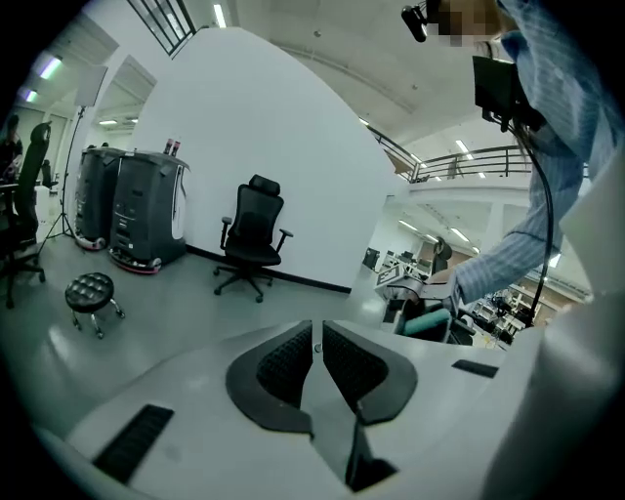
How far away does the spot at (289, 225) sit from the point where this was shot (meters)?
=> Its depth is about 1.781 meters.
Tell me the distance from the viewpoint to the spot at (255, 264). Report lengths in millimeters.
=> 1199 millimeters.
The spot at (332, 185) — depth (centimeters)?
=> Somewhere near 175.0 centimeters.
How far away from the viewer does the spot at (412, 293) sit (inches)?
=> Approximately 8.3 inches.
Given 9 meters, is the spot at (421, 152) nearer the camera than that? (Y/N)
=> Y
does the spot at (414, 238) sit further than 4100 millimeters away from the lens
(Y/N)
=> Y
